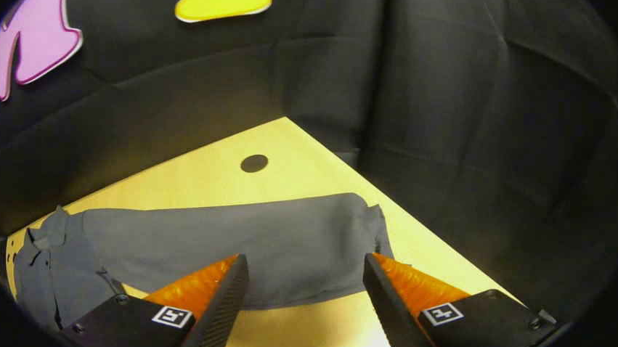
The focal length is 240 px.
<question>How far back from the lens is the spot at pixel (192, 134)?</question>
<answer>0.423m</answer>
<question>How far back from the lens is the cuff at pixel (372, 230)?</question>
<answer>0.289m</answer>
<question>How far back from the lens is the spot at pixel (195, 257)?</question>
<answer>0.269m</answer>
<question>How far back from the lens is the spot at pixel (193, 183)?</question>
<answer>0.387m</answer>
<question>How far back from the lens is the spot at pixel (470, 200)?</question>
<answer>0.513m</answer>
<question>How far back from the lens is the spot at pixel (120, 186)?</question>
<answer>0.372m</answer>
